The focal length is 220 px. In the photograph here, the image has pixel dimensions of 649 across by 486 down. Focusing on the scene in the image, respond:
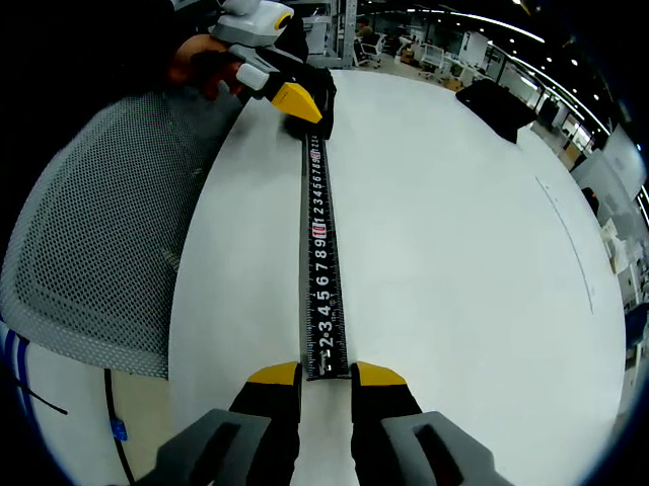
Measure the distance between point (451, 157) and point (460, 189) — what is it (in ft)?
0.20

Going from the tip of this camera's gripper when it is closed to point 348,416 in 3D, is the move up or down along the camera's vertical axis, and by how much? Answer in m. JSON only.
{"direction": "down", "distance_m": 0.039}

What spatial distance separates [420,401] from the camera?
0.11 meters

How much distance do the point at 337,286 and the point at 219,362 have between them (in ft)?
0.32

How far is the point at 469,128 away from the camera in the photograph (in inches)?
10.47

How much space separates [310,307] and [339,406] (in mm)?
68

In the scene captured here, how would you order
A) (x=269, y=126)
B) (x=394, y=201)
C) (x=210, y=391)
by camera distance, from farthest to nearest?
(x=269, y=126), (x=394, y=201), (x=210, y=391)

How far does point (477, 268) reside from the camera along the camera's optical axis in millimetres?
152

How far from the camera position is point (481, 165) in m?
0.21

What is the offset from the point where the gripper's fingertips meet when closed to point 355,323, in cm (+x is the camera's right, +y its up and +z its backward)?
(1.5, 1.8, -0.9)

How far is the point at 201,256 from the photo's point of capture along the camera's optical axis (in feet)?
0.50

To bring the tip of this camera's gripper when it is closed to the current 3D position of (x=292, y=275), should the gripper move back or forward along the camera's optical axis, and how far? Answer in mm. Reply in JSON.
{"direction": "forward", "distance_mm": 23}

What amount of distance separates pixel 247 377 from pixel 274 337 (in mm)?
33

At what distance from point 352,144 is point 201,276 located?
0.20 metres

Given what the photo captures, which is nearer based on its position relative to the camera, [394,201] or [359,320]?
[359,320]

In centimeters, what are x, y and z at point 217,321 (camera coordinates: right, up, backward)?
(-7.6, -4.6, -13.2)

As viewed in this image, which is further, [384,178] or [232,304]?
[384,178]

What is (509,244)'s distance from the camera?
164 mm

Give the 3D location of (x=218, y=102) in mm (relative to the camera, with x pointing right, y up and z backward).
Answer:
(-181, 259, -258)

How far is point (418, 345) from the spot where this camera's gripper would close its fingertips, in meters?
0.06

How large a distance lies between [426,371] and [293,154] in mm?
228

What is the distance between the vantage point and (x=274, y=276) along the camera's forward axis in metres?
0.15

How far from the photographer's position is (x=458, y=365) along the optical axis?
120mm

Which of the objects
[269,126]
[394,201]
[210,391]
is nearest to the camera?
[210,391]

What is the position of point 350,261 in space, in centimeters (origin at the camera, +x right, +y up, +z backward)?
(1.7, -0.4, -15.4)

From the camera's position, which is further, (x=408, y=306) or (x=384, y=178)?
(x=384, y=178)

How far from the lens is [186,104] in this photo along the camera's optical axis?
0.20 m
